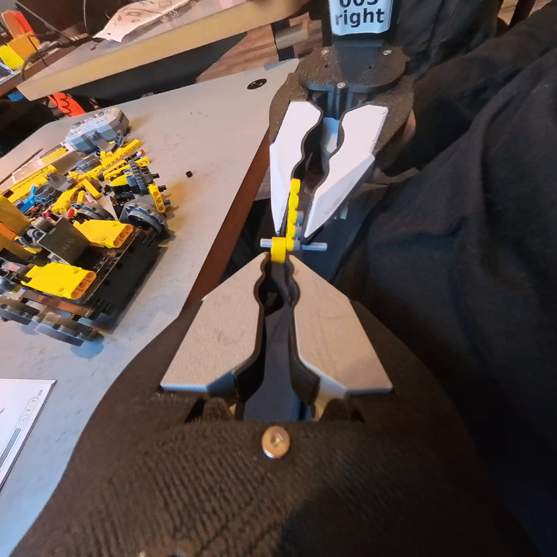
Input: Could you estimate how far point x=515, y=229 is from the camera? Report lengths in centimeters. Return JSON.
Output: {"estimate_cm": 8.9}
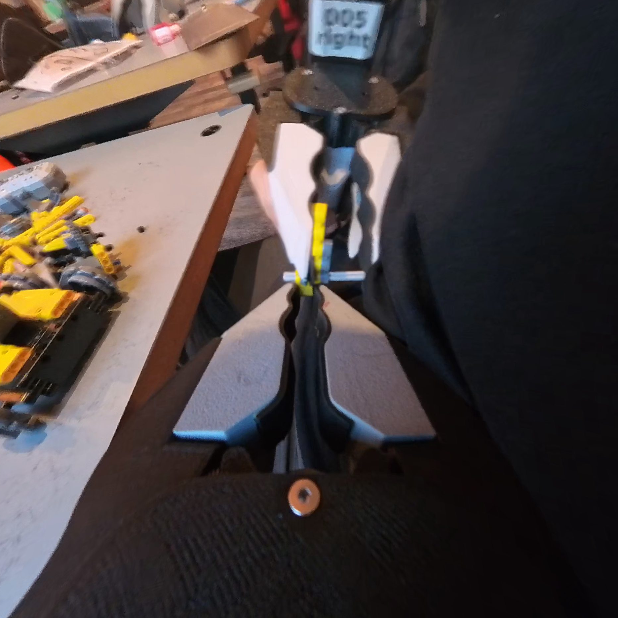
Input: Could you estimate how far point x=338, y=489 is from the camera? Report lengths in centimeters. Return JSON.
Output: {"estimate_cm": 5.1}
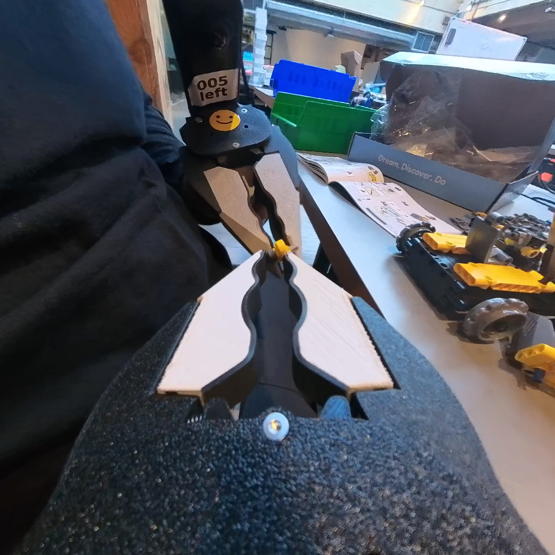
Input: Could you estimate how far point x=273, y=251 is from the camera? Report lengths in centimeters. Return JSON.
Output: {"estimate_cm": 15.7}
